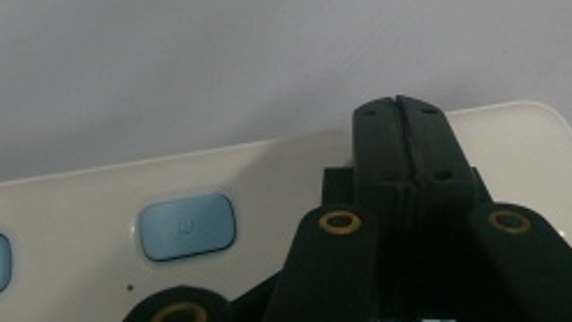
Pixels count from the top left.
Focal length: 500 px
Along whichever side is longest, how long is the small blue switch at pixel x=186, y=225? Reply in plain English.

Judging from the image, the small blue switch at pixel x=186, y=225 is about 18 millimetres long.

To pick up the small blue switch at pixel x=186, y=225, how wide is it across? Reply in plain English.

The physical width of the small blue switch at pixel x=186, y=225 comes out to 11 millimetres.

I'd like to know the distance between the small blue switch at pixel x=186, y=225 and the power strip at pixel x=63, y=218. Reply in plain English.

Taking depth into account, the small blue switch at pixel x=186, y=225 and the power strip at pixel x=63, y=218 are 24 millimetres apart.

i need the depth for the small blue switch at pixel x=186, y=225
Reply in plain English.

The picture puts the small blue switch at pixel x=186, y=225 at a depth of 101 millimetres.

